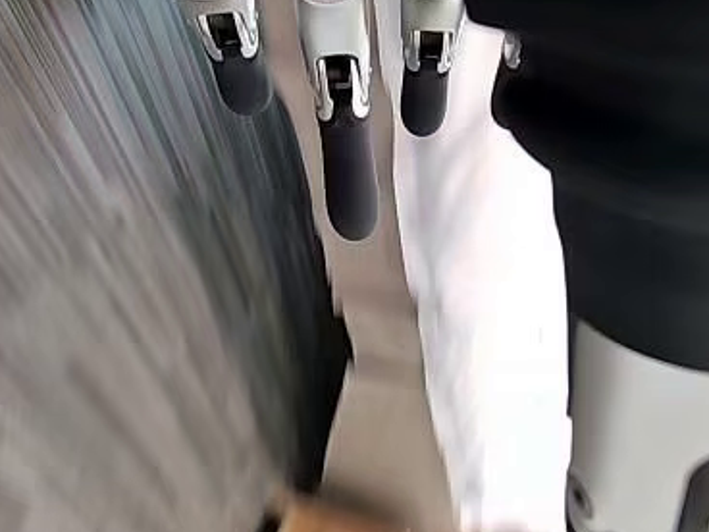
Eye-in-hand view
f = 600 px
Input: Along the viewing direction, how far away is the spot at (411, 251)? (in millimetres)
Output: About 798 millimetres.
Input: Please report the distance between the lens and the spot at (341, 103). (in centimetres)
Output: About 15.6 centimetres.
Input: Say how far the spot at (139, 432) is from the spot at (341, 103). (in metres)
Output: About 0.874 metres.
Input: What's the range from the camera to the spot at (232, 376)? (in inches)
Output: About 42.6 inches.
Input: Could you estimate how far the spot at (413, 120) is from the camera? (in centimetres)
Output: About 17.4 centimetres.
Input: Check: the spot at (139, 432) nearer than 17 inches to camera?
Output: Nope.
